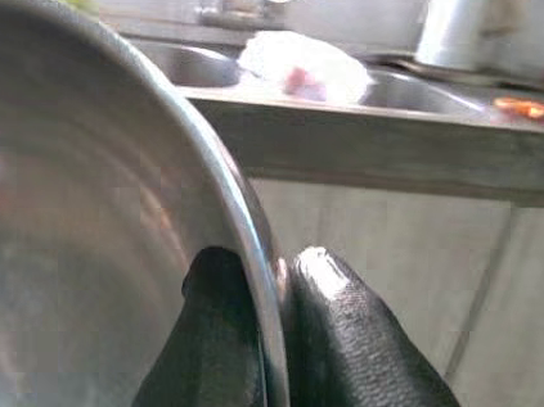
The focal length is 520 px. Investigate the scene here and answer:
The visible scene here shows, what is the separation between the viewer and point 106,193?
0.117m

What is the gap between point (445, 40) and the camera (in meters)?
1.043

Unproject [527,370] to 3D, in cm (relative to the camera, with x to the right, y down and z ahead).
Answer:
(40.6, 26.7, 86.6)

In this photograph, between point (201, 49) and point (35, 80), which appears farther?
point (201, 49)

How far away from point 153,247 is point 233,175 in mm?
44

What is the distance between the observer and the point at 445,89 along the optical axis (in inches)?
36.75

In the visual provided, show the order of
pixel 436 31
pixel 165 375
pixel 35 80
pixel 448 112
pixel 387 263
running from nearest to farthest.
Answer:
pixel 165 375
pixel 35 80
pixel 387 263
pixel 448 112
pixel 436 31

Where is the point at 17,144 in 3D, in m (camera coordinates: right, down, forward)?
(-0.061, -0.014, 0.122)

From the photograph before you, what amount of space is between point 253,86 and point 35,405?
627 mm

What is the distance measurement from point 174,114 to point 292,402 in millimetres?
45

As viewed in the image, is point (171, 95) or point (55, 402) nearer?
point (171, 95)

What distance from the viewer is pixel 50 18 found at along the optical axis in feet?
0.284

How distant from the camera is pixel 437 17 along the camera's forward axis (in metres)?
1.049

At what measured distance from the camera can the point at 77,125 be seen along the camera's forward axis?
113 millimetres

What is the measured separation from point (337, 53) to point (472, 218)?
0.296 m

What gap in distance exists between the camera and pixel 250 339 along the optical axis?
6.8 cm

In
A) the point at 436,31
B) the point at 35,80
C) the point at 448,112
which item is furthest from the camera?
the point at 436,31

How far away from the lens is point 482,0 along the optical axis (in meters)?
1.014

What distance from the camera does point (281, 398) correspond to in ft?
0.223

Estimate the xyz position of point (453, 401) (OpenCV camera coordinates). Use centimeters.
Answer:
(2.1, 2.3, 6.3)

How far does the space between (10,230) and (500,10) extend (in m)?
1.094

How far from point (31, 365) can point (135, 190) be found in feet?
0.169

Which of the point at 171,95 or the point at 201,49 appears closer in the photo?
the point at 171,95
